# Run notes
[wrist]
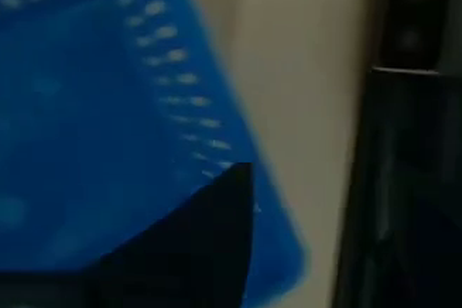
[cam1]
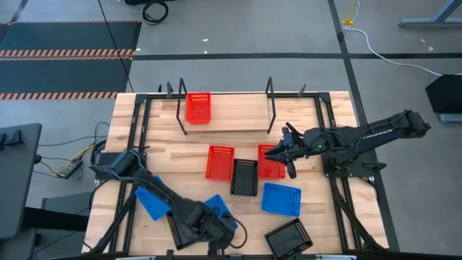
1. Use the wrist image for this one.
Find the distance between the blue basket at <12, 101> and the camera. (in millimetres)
162
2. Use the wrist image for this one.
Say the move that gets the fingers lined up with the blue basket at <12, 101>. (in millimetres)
left 108 / up 1
